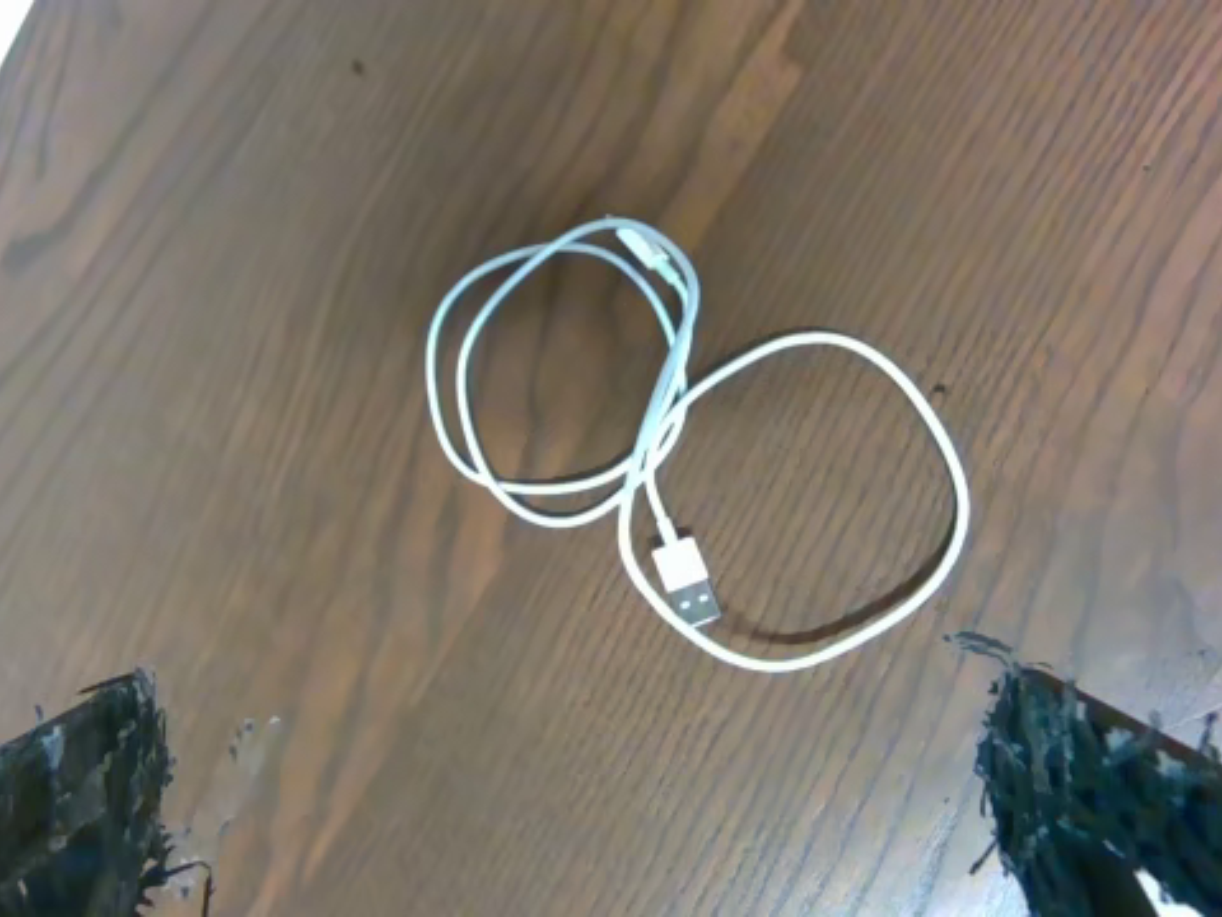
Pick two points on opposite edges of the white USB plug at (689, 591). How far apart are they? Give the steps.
True size ≈ 2.6 cm
Opposite edges: (672, 544), (702, 625)
Size in pixels = √((702 - 672)² + (625 - 544)²) = 86 px
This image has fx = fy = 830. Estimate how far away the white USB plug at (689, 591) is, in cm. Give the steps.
Depth = focal length · true size / size in pixels = 830 · 2.6 / 86 = 25.1 cm
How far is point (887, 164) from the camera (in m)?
0.249
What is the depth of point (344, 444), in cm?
30.5
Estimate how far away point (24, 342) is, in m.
0.370
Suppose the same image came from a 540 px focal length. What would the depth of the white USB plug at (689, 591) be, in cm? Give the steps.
Depth = focal length · true size / size in pixels = 540 · 2.6 / 86 = 16.3 cm
